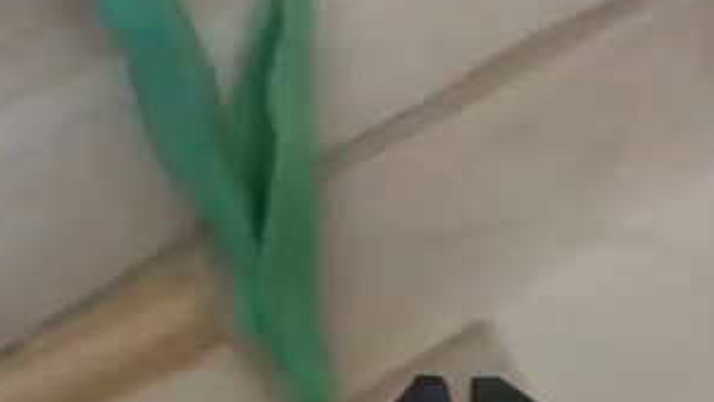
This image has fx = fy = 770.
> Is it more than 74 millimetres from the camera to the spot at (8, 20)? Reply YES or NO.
YES
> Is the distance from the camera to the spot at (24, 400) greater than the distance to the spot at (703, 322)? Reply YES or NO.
NO
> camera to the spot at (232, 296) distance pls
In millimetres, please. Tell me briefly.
162 millimetres or so.
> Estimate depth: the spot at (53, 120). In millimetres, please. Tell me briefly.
About 159 millimetres from the camera.
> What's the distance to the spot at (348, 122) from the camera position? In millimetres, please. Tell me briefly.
Looks like 171 millimetres.
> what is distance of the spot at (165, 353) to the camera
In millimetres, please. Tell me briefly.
The camera is 158 millimetres from the spot at (165, 353).
